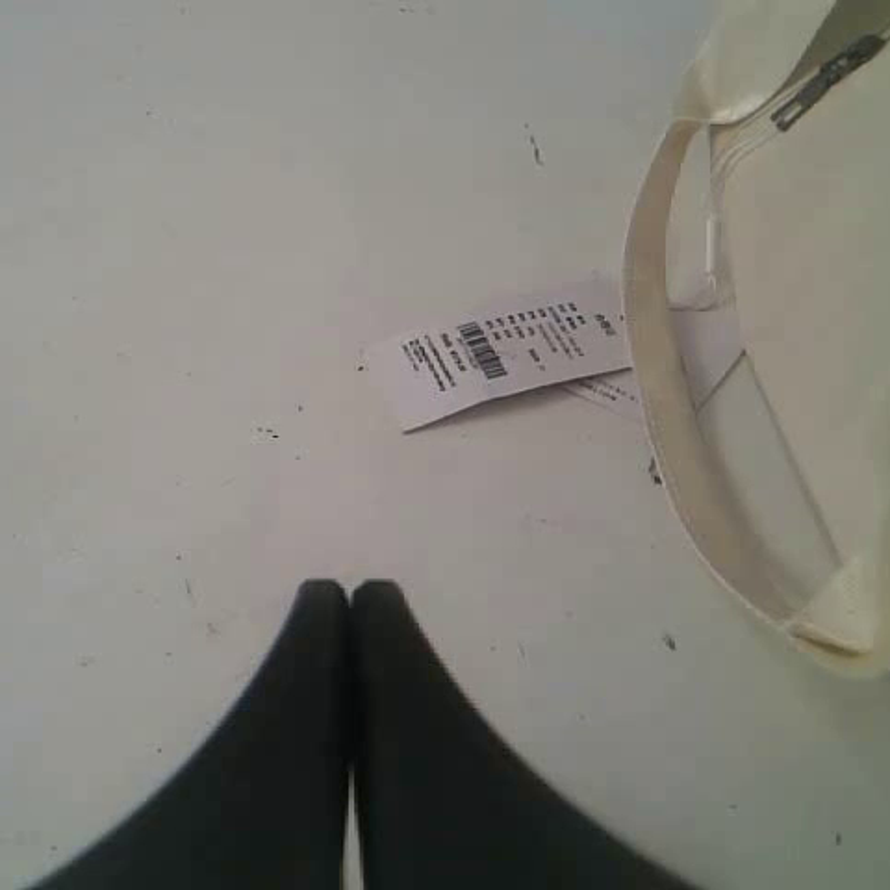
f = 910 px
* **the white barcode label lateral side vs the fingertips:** Right
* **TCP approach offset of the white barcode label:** 23.6 cm
